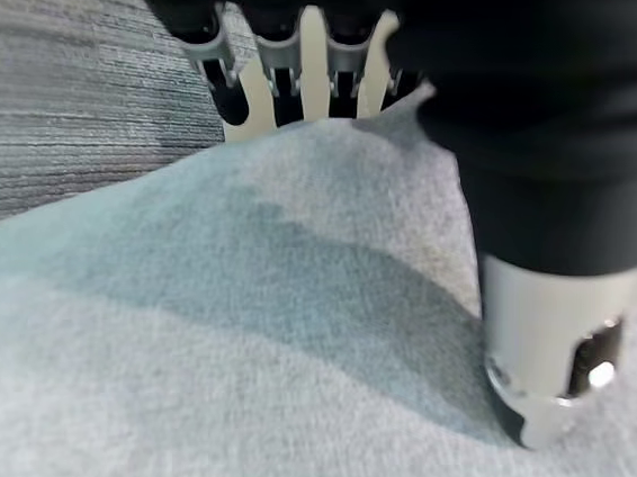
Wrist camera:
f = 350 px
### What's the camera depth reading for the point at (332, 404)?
~0.084 m.

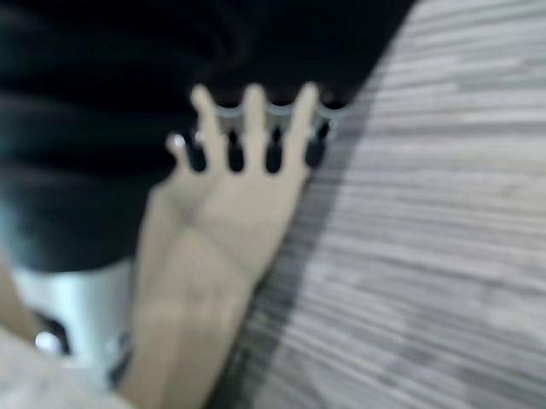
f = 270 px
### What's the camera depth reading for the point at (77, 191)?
~0.085 m.

